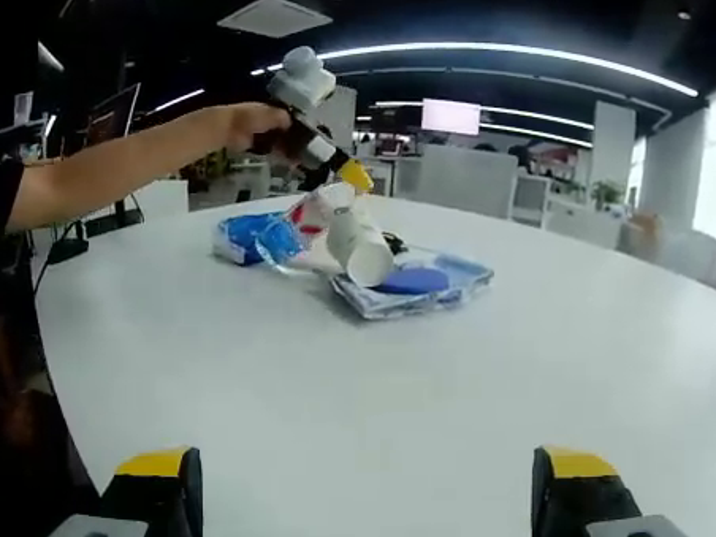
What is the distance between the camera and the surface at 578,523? roughly 0.05 meters
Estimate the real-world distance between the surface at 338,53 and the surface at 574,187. roughly 4.25 meters
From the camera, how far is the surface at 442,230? roughly 0.76 meters
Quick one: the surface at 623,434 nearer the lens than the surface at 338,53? yes
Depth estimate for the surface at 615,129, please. roughly 3.92 meters
